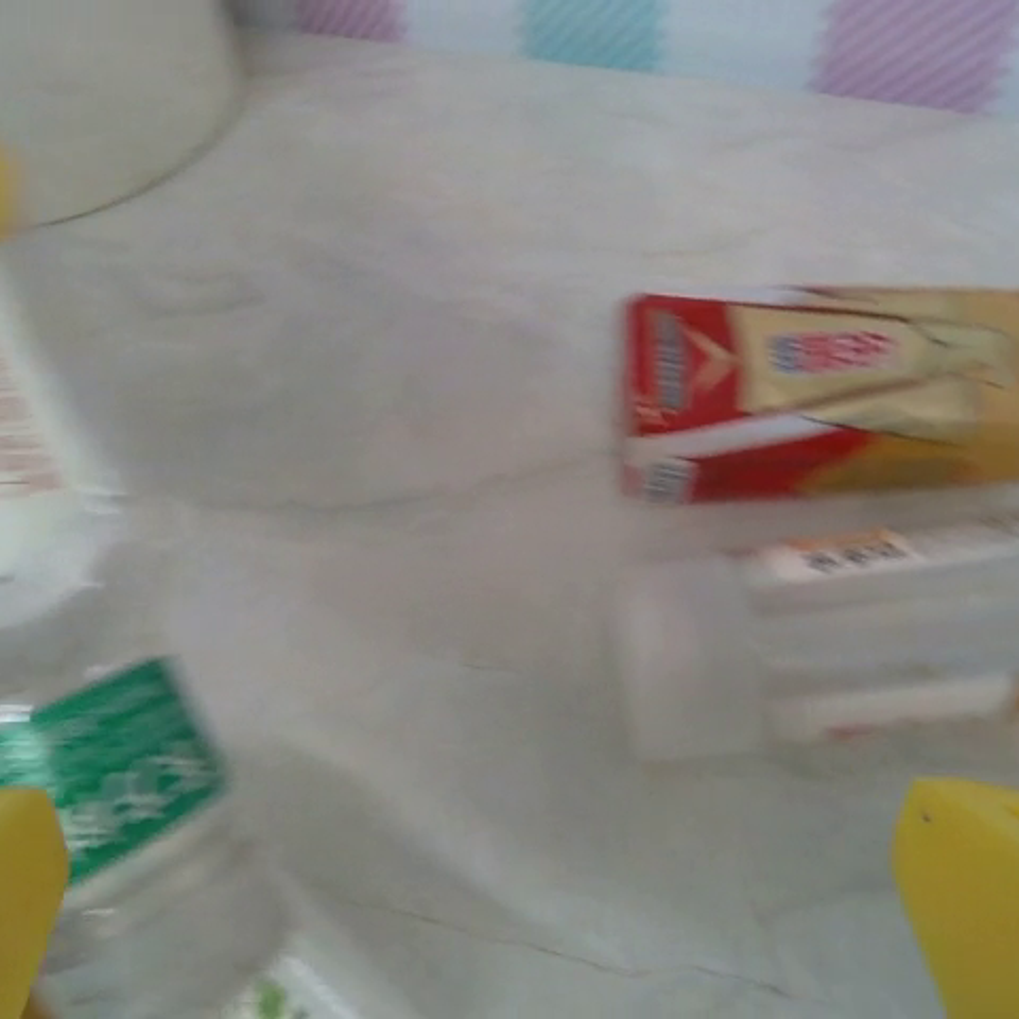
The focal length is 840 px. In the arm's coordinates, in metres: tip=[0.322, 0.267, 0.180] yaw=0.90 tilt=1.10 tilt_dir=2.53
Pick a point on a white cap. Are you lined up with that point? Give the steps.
White cap: pixel (691, 669)
Going straight down, the gripper lands at: (546, 1001)
Offset right in the picture ~ 0.045 m
Offset up in the picture ~ 0.073 m
Picture right, in the arm's axes = (cos(yaw), sin(yaw)) = (cos(0.90), sin(0.90)) = (0.622, 0.783)
Picture up, in the arm's axes = (-sin(yaw), cos(yaw)) = (-0.783, 0.622)
Move = offset right * picture right + offset up * picture up = 0.045 * (0.622, 0.783) + 0.073 * (-0.783, 0.622) = (-0.029, 0.081) m
Target = tip + move = (0.322, 0.267) + (-0.029, 0.081) = (0.293, 0.348) m
Length of the move = sqrt((-0.029)**2 + 0.081**2) = 0.086 m
Lined up (within 0.02 m)? 0.086 >= 0.02, so no
